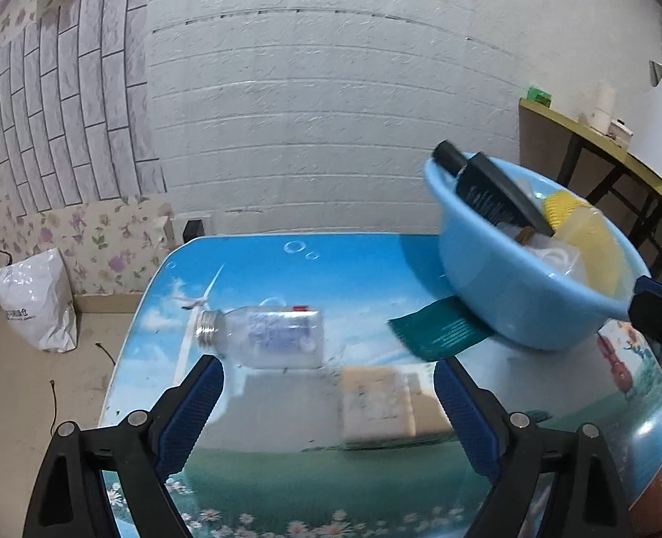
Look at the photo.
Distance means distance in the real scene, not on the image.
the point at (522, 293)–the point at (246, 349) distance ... 18.0 centimeters
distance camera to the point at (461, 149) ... 63.3 centimeters
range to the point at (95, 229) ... 62.3 centimeters
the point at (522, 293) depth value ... 15.7 centimeters
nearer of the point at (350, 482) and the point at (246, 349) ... the point at (350, 482)
